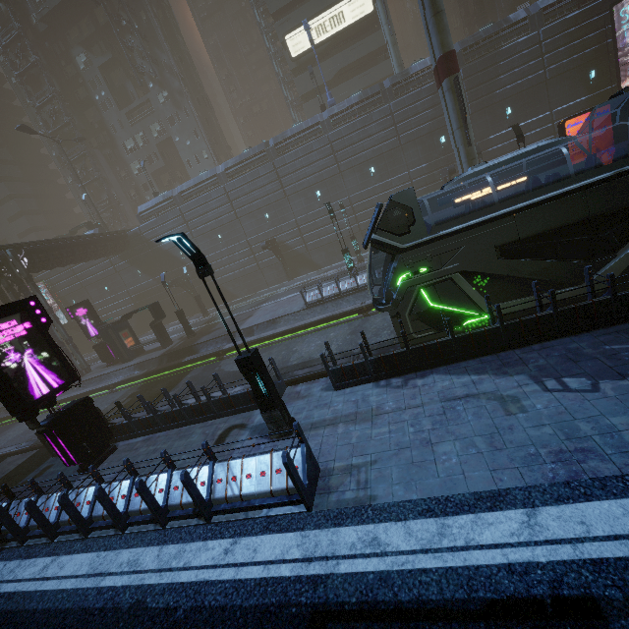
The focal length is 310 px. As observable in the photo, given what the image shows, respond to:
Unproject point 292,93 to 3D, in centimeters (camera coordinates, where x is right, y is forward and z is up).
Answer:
(-339, 4825, 3385)

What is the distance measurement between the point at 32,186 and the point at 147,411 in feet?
232

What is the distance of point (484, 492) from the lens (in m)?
4.99

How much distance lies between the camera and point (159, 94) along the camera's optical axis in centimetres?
4491

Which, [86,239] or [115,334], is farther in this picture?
[86,239]

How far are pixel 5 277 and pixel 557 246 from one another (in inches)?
1436

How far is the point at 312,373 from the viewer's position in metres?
12.2

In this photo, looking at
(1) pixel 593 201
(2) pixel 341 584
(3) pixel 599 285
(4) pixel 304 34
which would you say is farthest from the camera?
(4) pixel 304 34

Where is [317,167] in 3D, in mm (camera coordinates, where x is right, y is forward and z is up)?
(340, 31125, 14541)

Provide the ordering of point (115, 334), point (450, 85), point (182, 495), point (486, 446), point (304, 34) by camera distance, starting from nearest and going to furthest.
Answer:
point (486, 446), point (182, 495), point (450, 85), point (115, 334), point (304, 34)

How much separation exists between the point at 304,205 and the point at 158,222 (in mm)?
17199

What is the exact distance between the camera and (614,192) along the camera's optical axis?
7.77 meters

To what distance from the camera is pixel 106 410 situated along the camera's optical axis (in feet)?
66.4

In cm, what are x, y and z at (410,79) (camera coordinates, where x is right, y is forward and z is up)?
(846, 2777, 2078)

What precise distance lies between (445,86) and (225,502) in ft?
70.1

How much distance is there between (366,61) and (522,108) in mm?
20718

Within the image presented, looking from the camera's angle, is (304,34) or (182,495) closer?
(182,495)

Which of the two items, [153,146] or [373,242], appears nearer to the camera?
[373,242]

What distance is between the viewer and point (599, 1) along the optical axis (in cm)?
2367

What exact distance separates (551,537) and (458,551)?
120 centimetres

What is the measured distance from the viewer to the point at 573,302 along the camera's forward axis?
30.3ft

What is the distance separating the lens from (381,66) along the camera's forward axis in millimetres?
36844

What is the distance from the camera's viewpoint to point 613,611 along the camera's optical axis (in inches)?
130
